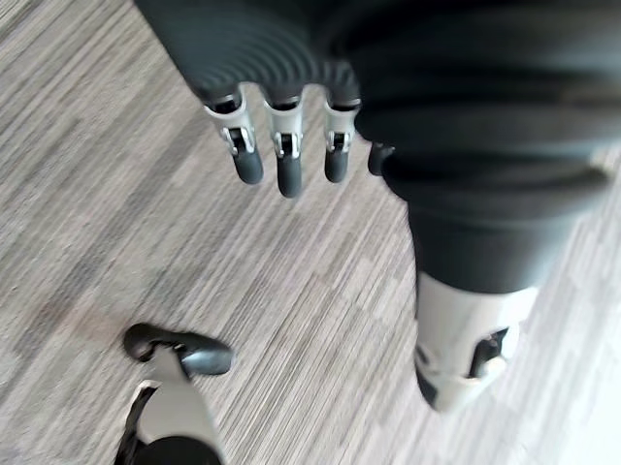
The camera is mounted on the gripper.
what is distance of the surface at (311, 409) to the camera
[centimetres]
67.8cm

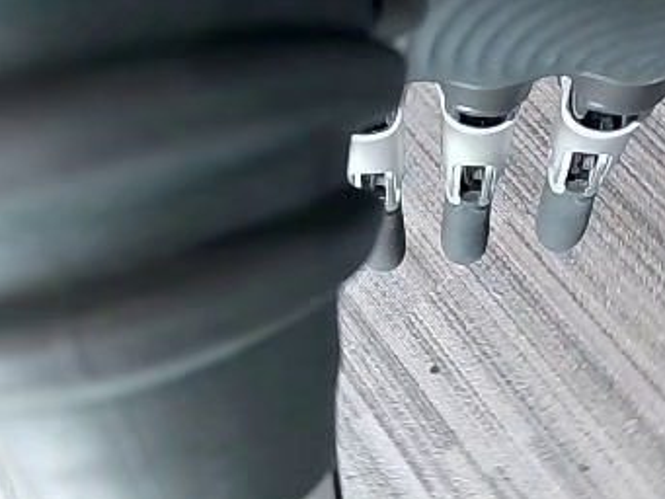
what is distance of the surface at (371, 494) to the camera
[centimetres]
67.5cm

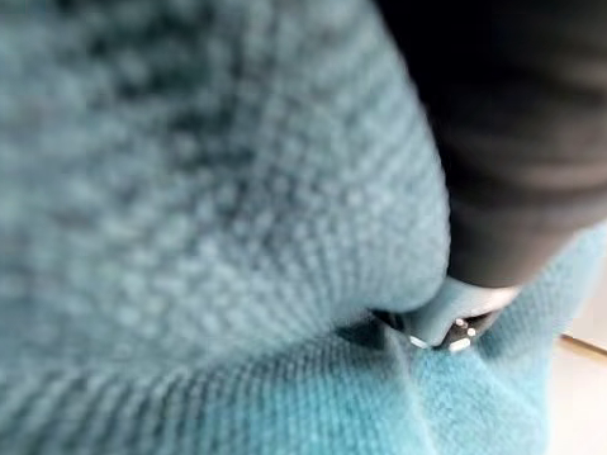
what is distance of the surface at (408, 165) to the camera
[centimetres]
5.9cm

